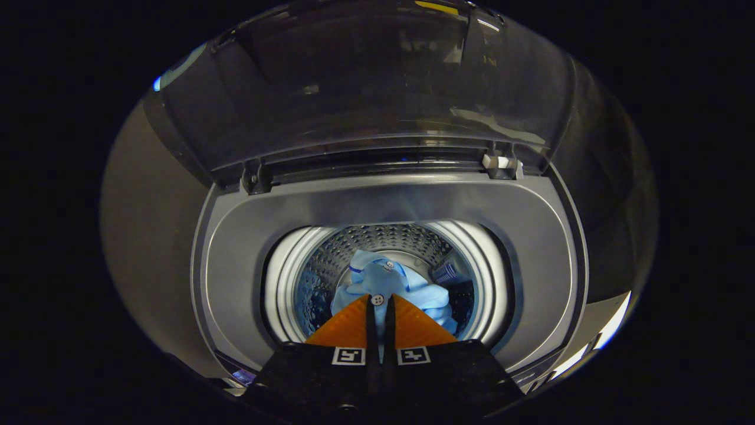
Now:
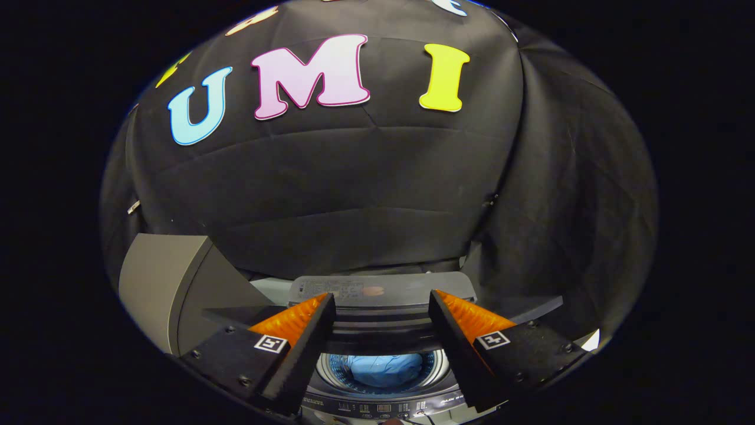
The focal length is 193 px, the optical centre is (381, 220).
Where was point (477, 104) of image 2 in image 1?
out of view
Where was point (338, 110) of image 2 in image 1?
out of view
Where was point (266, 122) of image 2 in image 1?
out of view
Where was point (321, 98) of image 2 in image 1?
out of view
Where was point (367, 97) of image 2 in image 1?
out of view
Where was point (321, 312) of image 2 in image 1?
on the gripper
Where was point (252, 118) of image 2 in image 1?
out of view
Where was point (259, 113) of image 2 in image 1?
out of view
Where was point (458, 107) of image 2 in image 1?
out of view
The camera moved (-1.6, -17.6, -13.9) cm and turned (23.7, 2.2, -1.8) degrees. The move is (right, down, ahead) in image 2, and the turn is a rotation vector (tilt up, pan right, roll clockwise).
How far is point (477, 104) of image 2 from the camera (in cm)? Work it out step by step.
Match in image 1: out of view, so can't triangulate
Depth ≈ 48.0 cm
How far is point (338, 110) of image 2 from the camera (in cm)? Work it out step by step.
Match in image 1: out of view, so can't triangulate
Depth ≈ 47.2 cm
